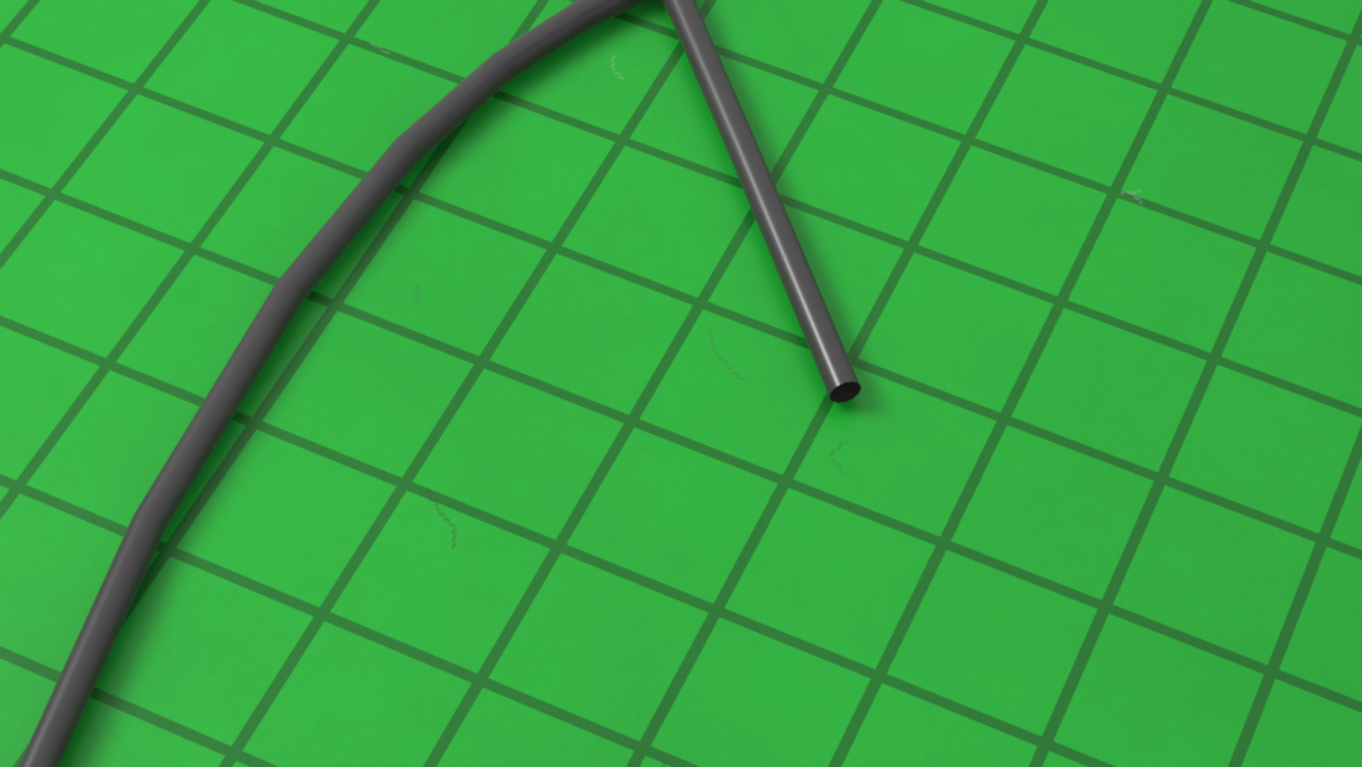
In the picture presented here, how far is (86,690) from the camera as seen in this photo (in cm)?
42.9

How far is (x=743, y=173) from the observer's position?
49.4cm

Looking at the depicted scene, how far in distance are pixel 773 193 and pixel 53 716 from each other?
0.15 meters

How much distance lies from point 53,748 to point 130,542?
3.6 cm

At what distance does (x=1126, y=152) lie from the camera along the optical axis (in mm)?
506

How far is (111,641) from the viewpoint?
17.12 inches

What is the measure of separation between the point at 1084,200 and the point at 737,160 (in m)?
0.06

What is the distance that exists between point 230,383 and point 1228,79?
0.18 meters

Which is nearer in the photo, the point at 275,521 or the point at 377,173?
the point at 275,521

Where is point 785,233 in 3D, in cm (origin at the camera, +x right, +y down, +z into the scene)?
(1.7, -2.5, 48.5)

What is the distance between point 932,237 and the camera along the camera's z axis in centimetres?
49.3

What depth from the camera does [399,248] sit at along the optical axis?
1.597 feet

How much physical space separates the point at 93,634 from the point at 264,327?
61 millimetres

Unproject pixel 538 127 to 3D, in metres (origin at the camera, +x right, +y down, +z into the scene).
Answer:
(-0.024, -0.044, 0.504)

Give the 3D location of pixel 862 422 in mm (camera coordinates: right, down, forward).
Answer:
(29, 6, 469)

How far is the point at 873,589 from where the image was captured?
45.0cm

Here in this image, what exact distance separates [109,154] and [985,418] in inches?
6.06

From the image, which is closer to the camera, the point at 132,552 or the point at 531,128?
the point at 132,552

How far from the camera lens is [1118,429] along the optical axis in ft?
1.54

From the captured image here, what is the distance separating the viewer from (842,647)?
0.44 metres
